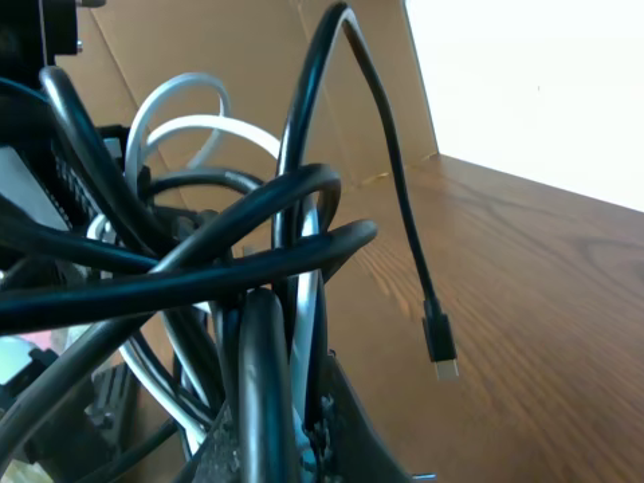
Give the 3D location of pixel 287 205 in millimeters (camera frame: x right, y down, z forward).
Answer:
(-7, -7, 86)

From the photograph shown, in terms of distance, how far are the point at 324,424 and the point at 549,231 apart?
2.183ft

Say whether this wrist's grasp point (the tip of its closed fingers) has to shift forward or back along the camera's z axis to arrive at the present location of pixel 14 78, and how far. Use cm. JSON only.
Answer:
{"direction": "forward", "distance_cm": 6.0}

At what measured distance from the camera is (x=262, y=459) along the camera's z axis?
0.057 meters

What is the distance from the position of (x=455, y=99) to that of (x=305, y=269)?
0.940 meters

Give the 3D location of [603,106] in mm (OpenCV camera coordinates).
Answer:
(374, -181, 612)

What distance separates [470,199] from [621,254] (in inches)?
11.32

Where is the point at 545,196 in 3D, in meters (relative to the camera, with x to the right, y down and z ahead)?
(0.361, -0.073, 0.740)

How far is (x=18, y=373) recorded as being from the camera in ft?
1.287

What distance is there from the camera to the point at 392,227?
813mm

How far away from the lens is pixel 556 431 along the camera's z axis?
1.264 feet

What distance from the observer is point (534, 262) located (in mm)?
599

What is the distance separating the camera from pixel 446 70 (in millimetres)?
917

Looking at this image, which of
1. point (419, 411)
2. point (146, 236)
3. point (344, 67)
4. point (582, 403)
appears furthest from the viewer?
point (344, 67)

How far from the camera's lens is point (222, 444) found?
0.206 ft

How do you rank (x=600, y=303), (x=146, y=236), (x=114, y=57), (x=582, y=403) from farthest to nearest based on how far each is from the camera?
(x=114, y=57)
(x=600, y=303)
(x=582, y=403)
(x=146, y=236)

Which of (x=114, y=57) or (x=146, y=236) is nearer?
(x=146, y=236)

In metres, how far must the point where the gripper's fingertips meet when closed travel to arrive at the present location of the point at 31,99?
0.155

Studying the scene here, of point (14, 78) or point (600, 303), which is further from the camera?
point (600, 303)

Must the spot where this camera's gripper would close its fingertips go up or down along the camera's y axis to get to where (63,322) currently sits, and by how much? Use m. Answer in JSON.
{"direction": "up", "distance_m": 0.022}

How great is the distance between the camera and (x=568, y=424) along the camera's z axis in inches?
15.25

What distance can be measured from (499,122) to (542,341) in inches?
19.06

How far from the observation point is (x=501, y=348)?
19.07 inches

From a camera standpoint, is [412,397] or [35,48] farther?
[412,397]

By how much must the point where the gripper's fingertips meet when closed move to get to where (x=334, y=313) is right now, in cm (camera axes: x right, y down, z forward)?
(2.6, 6.9, 53.7)

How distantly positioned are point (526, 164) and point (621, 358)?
0.456 metres

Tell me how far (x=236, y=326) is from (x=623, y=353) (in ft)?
1.561
